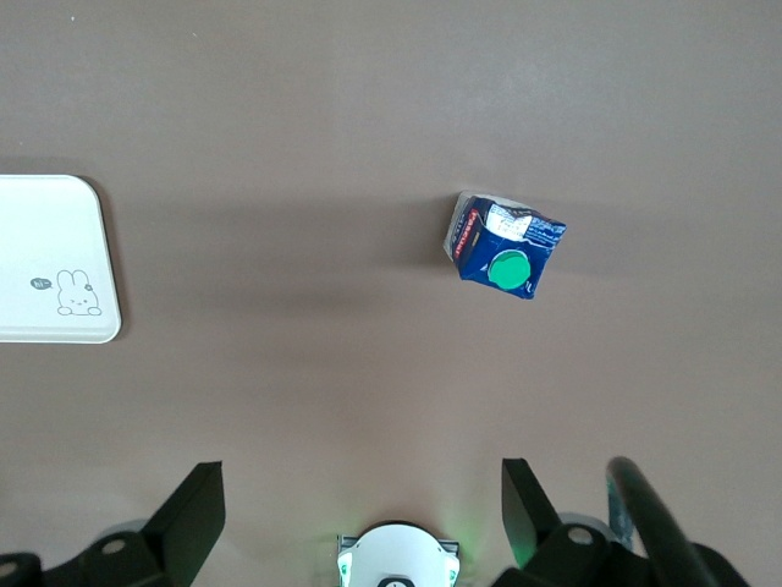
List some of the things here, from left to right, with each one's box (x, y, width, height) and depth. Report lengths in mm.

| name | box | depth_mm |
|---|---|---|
| white tray | [0, 175, 121, 169] | 613 |
| blue milk carton | [444, 192, 122, 108] | 374 |

